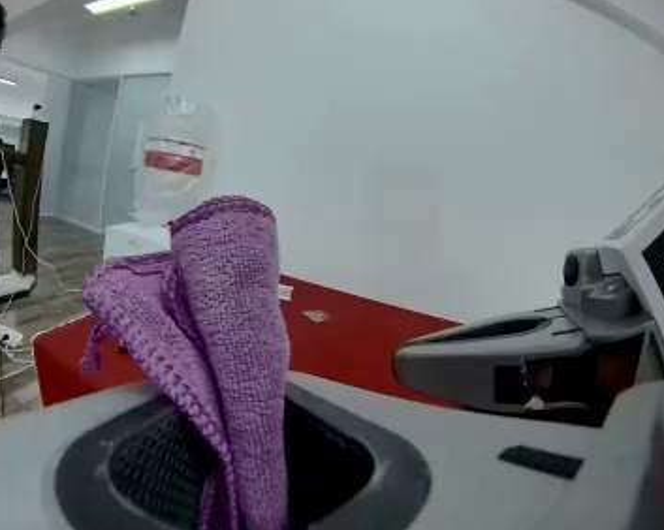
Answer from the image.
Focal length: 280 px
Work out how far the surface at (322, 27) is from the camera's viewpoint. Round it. Roughly 0.91 meters from the viewpoint.
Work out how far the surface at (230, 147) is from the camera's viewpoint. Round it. Roughly 1.00 meters from the viewpoint.
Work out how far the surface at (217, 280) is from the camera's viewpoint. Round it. Roughly 0.07 meters from the viewpoint.
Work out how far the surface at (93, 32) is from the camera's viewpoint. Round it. Roughly 2.27 meters from the viewpoint.
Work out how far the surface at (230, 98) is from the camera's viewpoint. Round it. Roughly 0.96 meters from the viewpoint.
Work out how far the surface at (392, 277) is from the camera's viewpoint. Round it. Roughly 1.07 meters from the viewpoint.
